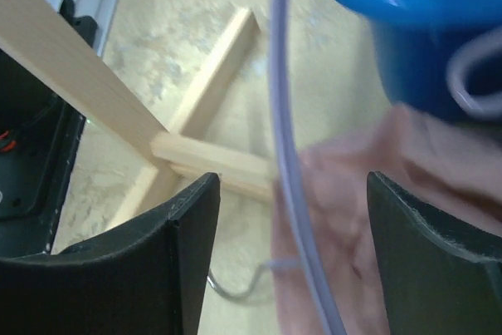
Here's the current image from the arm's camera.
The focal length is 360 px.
lateral delta fingertips to the blue bin located at [427, 18]
(in cm) Digits only. Use signs: + is right.
4.7
How much approach distance remains between the fingertips and the blue bin located at [427, 18]? (in cm) Digits only.
2.9
